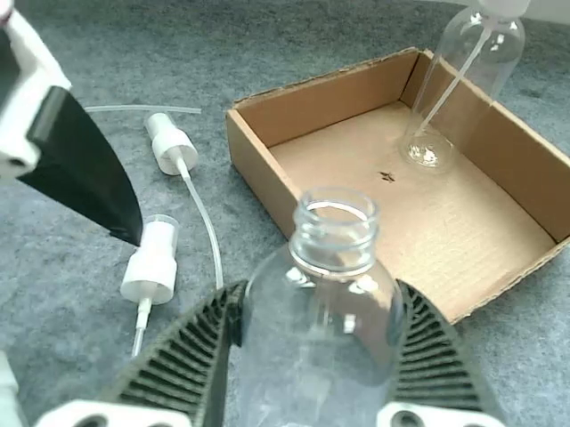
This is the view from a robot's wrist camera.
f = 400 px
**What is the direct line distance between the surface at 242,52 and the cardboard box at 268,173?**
About 17.2 centimeters, straight-line.

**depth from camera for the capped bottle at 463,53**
It's about 21.3 centimeters away.

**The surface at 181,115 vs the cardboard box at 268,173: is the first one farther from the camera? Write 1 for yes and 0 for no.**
1

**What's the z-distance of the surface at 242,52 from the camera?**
Approximately 33.6 centimeters.

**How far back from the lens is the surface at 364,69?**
Approximately 27.0 centimeters.

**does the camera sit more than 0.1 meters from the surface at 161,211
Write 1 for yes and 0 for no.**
1

